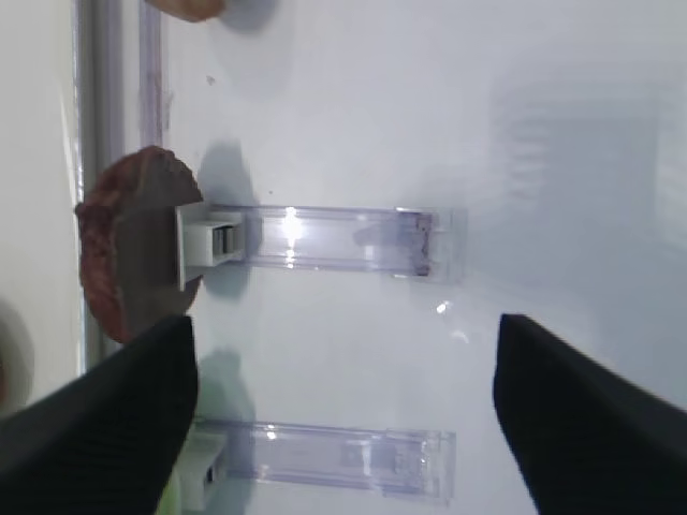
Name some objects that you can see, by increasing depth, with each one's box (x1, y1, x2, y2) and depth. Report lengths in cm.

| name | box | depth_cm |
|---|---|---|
| brown rounded object | [75, 147, 203, 343] | 21.0 |
| white plastic bracket | [175, 202, 245, 291] | 25.1 |
| white plastic bracket | [176, 430, 226, 512] | 27.4 |
| clear plastic rail | [211, 205, 457, 281] | 27.8 |
| clear plastic rail | [195, 418, 456, 504] | 29.5 |

